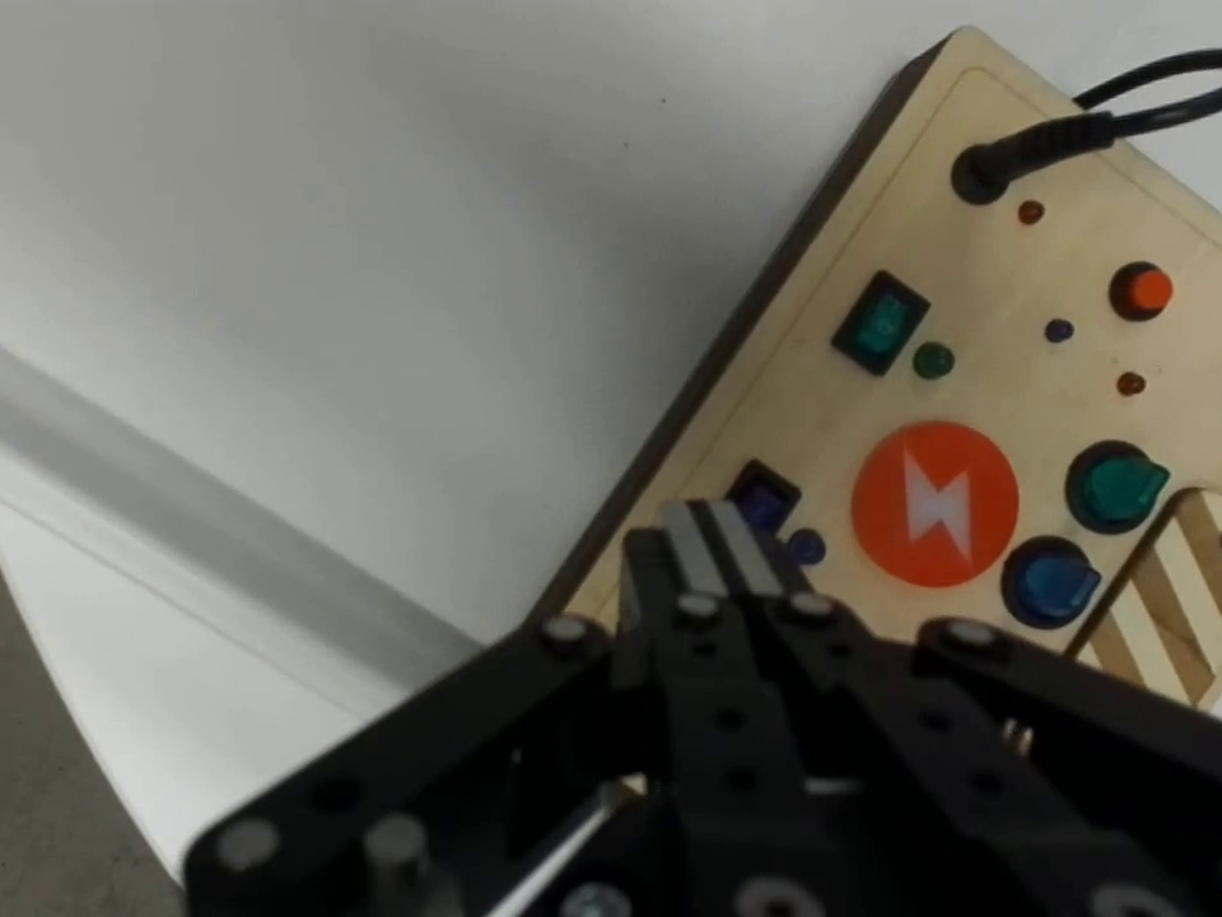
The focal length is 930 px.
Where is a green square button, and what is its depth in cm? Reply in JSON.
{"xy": [881, 322], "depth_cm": 21.8}
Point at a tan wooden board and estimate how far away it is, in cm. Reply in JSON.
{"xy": [993, 307], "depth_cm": 22.1}
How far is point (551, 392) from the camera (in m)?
0.25
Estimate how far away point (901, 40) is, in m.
0.24
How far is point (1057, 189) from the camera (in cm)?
22.0
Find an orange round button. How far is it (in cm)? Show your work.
Location: (1147, 292)
Endpoints: (1109, 292), (1172, 292)
Size in the image = 1172 - 1109 = 63 px
True size ≈ 1.4 cm
Distance from the camera = focal length · true size / size in the image = 930 · 1.4 / 63 = 20.7 cm
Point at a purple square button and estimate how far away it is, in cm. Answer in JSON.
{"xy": [764, 493], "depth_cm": 21.8}
